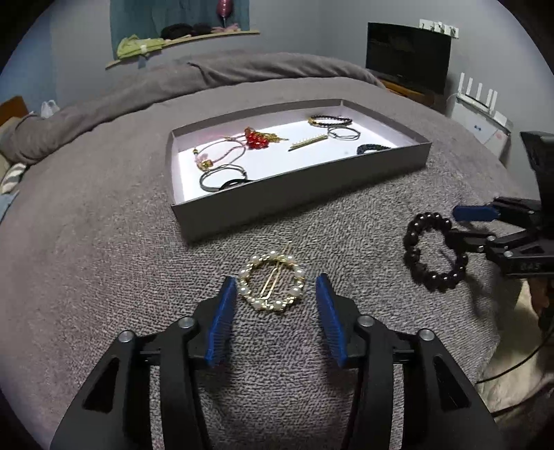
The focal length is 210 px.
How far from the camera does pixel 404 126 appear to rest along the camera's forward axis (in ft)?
0.769

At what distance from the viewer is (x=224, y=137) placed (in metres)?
0.275

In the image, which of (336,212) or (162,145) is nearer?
(336,212)

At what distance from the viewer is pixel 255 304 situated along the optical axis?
0.381 feet

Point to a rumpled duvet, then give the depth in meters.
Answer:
(207, 72), 0.563 meters

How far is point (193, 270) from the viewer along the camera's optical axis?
0.133 m

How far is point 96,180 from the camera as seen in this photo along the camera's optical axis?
0.247m

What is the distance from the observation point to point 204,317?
0.081 meters

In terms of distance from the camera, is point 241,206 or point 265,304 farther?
point 241,206

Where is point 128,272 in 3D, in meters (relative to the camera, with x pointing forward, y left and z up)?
(0.132, 0.113, -0.034)

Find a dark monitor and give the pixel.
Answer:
[409, 55]

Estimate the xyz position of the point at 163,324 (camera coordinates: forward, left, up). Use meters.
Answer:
(0.105, 0.068, -0.057)

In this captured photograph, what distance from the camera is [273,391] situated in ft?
0.307

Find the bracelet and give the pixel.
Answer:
(432, 252)

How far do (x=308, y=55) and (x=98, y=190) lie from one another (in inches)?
35.04

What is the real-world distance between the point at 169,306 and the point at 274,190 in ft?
0.341

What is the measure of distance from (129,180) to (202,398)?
26.9 centimetres

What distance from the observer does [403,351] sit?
0.061m

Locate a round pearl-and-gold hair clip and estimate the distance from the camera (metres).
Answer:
(272, 282), 0.126 metres

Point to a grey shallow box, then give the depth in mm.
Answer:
(297, 185), 151 mm

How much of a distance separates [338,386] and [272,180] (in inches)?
5.38
